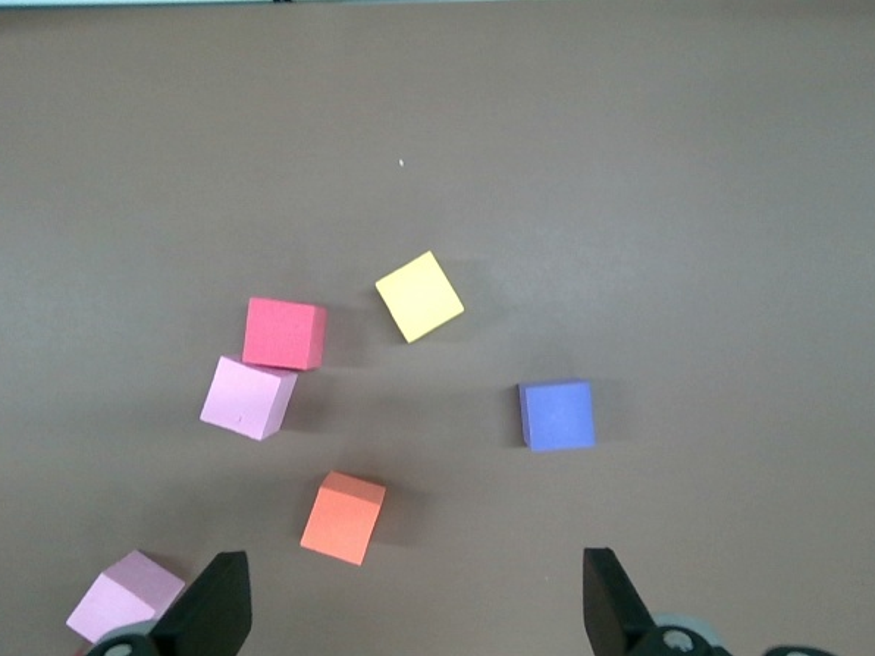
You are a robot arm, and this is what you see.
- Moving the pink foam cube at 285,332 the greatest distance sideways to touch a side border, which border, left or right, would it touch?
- right
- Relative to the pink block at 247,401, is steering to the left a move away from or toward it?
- toward
